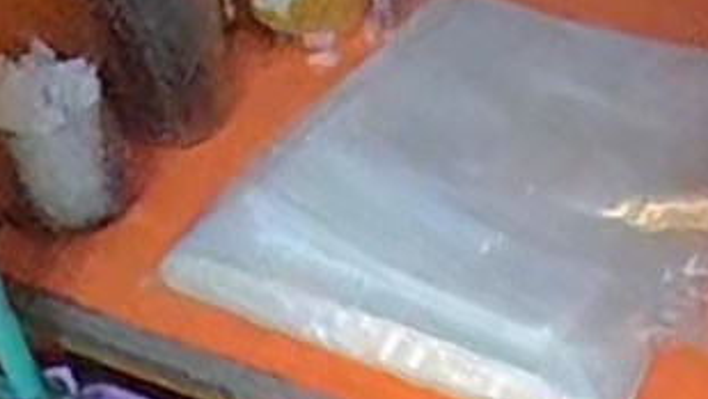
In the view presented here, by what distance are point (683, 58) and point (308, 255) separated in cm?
26.9

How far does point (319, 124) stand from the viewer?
2.759 ft

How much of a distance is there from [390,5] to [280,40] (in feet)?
0.281

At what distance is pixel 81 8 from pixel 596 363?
40.8 centimetres

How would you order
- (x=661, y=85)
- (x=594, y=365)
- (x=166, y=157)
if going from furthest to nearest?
(x=166, y=157) → (x=661, y=85) → (x=594, y=365)

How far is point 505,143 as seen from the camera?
32.56 inches

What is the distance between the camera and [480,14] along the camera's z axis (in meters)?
0.904

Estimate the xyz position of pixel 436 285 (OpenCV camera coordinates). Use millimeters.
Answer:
(45, 46, 726)

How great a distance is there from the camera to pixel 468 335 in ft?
2.277

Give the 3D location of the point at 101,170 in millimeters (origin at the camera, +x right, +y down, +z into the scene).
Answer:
(-153, -18, 835)

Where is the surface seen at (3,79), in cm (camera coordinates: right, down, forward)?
(-20.8, -7.2, 82.5)

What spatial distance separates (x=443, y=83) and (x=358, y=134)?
7.9 centimetres

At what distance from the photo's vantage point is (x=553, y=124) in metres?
0.831

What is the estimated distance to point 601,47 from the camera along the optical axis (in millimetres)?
859

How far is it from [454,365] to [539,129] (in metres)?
0.201

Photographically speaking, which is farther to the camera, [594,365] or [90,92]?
[90,92]

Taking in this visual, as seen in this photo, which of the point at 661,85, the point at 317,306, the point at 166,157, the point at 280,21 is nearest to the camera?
the point at 317,306

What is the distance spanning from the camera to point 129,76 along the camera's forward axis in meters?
0.891

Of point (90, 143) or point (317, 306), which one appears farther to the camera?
point (90, 143)

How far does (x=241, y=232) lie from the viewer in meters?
0.769

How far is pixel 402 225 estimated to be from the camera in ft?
2.521

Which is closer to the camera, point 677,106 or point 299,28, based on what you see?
point 677,106

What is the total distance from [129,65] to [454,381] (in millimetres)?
330
